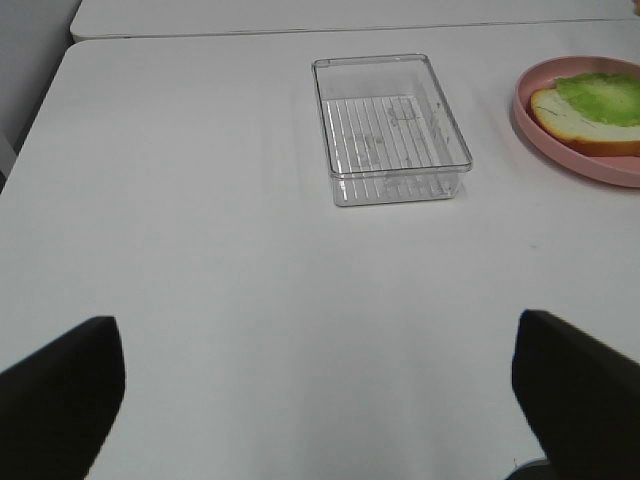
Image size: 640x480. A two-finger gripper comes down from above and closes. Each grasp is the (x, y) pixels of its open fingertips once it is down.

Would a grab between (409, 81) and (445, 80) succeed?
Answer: No

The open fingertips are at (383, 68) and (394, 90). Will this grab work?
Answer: Yes

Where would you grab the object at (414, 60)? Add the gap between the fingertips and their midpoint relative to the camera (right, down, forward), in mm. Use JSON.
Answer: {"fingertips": [[300, 140], [344, 140]], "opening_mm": 47, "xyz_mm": [5, -83, 527]}

